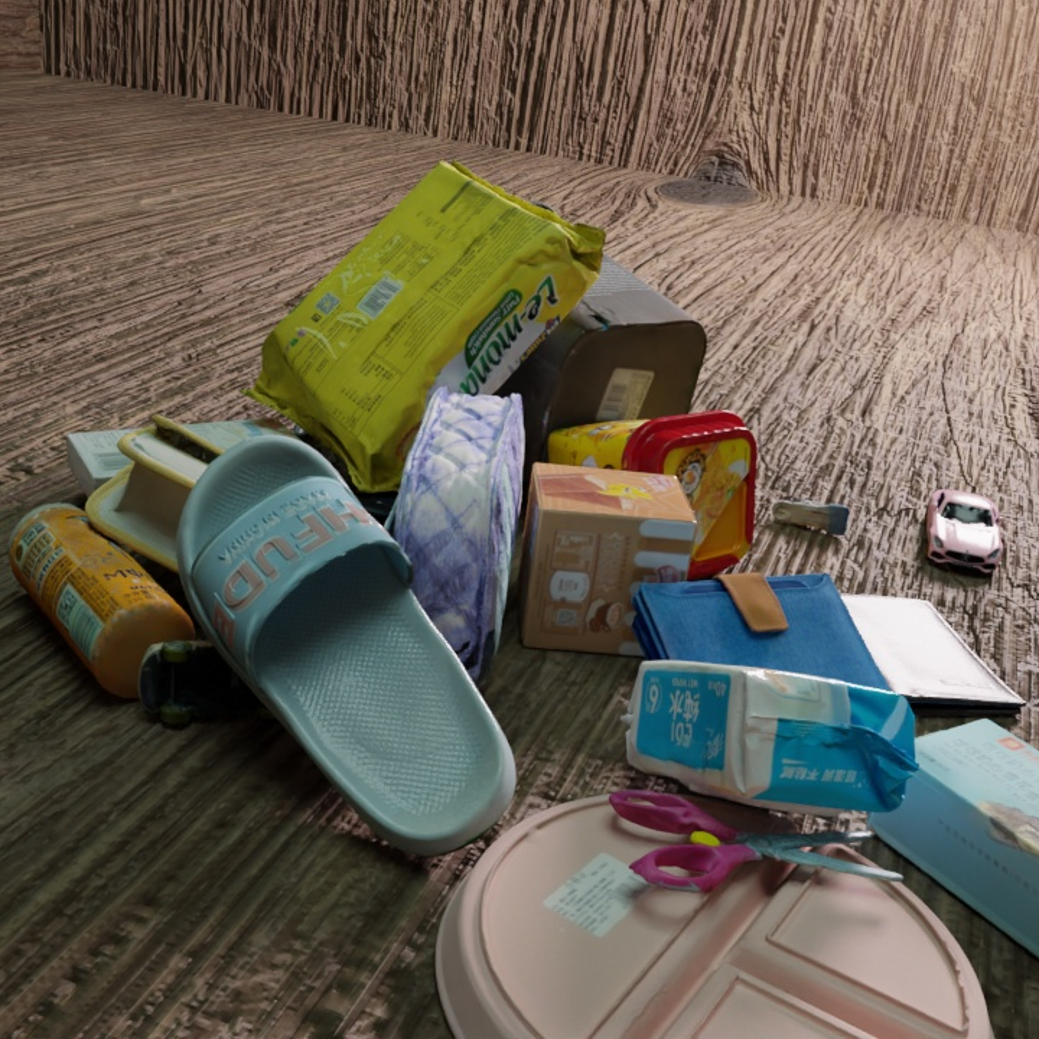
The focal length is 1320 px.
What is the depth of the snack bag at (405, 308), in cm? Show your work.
Opposite edges: (349, 480), (600, 229)
Real size: about 25.3 cm
Apparent size = sqrt((600 - 349)^2 + (480 - 229)^2) = 355 px
Distance = focal length * real size / apparent size = 1320 * 25.3 / 355 = 94.1 cm
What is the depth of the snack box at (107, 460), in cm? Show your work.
Opposite edges: (80, 489), (283, 427)
Real size: about 14.9 cm
Apparent size = sqrt((283 - 80)^2 + (489 - 427)^2) = 212 px
Distance = focal length * real size / apparent size = 1320 * 14.9 / 212 = 92.8 cm
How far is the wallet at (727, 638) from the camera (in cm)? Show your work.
Opposite edges: (633, 627), (875, 660)
Real size: about 14.0 cm
Apparent size = sqrt((875 - 633)^2 + (660 - 627)^2) = 244 px
Distance = focal length * real size / apparent size = 1320 * 14.0 / 244 = 75.7 cm
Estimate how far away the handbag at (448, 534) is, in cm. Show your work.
Opposite edges: (513, 394), (471, 678)
Real size: about 17.2 cm
Apparent size = sqrt((513 - 471)^2 + (678 - 394)^2) = 287 px
Distance = focal length * real size / apparent size = 1320 * 17.2 / 287 = 79.1 cm
